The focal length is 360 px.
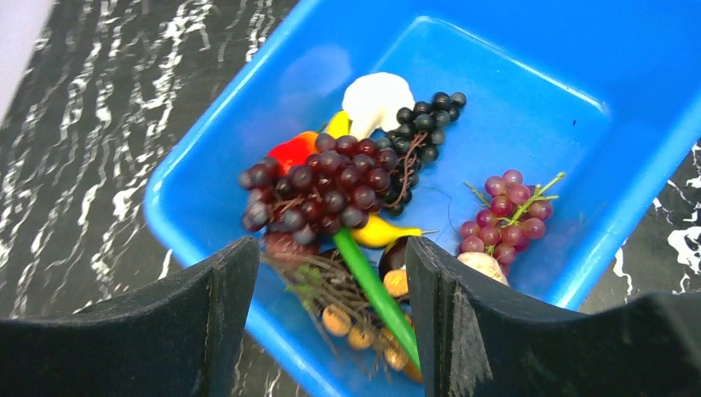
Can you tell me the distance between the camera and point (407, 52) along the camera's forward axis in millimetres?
415

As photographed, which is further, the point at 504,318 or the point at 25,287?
the point at 25,287

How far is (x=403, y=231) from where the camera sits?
0.347 metres

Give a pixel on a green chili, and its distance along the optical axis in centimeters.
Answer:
(376, 298), 27.1 centimeters

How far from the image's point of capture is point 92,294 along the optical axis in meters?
0.425

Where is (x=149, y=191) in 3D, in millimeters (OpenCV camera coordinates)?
(-167, -9, 294)

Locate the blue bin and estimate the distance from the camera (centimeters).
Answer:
[512, 92], 37.9 centimeters

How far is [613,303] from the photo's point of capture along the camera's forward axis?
1.042 feet

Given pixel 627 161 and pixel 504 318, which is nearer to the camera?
pixel 504 318

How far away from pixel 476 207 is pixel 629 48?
185 millimetres

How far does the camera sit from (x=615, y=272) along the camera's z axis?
323 mm

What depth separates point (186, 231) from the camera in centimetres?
28.5

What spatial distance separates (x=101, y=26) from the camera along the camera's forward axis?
534 mm

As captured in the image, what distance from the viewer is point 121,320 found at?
6.1cm

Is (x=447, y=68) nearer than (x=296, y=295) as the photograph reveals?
No

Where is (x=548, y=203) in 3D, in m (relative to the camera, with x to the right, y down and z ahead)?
(0.175, 0.001, 0.315)

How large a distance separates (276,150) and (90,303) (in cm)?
29.8

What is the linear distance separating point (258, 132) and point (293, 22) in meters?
0.103

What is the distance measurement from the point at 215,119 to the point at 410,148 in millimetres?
181
